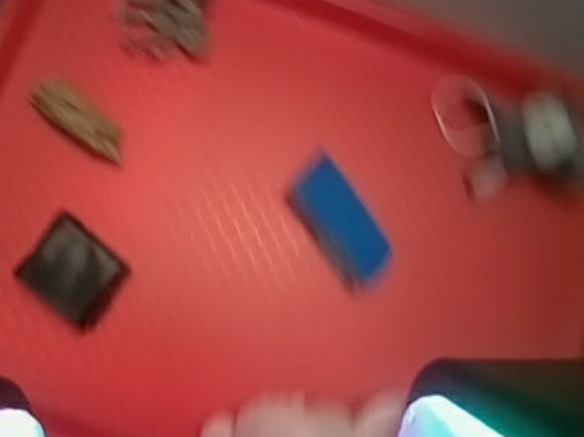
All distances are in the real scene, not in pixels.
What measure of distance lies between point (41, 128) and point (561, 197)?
1.055 ft

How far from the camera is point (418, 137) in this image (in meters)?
0.311

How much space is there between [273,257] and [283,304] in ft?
0.089

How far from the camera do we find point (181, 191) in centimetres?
27.3

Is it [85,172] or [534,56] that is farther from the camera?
[534,56]

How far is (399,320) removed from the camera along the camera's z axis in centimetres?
28.9

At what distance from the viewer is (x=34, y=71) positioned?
0.265 metres

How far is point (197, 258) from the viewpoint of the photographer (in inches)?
10.60

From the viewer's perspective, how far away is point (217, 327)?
0.871ft

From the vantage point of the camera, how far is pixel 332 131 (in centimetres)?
29.9

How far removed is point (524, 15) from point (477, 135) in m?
0.075

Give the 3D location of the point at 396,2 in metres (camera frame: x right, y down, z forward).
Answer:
(0.065, -0.134, 0.312)

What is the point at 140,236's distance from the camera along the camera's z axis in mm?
264

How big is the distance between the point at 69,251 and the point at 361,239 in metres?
0.155

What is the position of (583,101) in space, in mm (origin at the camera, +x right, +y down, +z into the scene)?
(182, -73, 322)

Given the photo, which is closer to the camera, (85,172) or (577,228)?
(85,172)

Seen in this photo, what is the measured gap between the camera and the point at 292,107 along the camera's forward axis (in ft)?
0.971

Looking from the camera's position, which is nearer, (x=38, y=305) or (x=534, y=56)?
(x=38, y=305)

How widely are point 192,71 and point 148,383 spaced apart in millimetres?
183

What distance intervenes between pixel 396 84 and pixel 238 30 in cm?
10.3

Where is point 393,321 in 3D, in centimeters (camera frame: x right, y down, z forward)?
(5.9, 5.9, 28.8)
